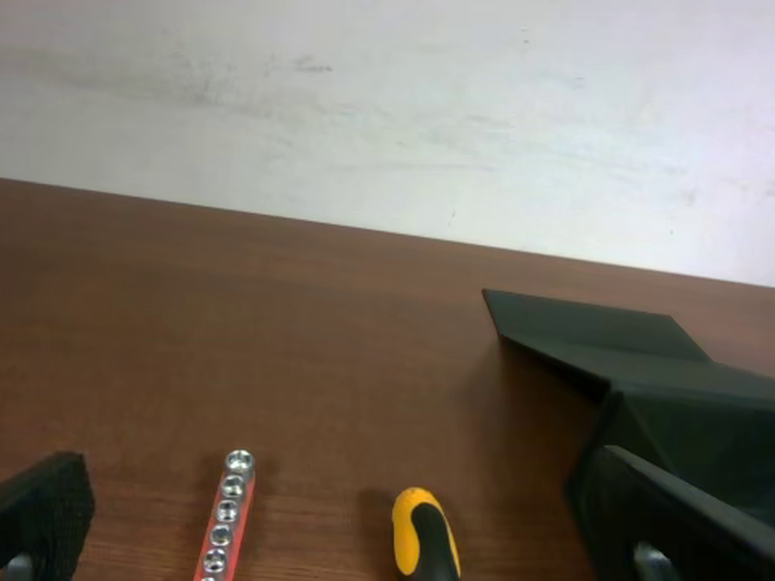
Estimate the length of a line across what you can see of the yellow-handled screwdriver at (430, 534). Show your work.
Physical span ≈ 2.7 cm
Edge pixels: (395, 536), (451, 533)
Apparent span = √((451 − 395)² + (536 − 533)²) = 56 px
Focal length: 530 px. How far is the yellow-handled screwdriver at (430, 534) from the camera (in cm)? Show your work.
Distance from the camera = focal length × physical span ÷ apparent span = 530 × 2.7 ÷ 56 = 25.6 cm
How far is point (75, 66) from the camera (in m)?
0.54
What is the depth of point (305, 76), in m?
0.55
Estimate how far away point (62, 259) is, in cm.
46.6
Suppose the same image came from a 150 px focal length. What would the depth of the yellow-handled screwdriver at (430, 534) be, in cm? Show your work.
Distance from the camera = focal length × physical span ÷ apparent span = 150 × 2.7 ÷ 56 = 7.2 cm
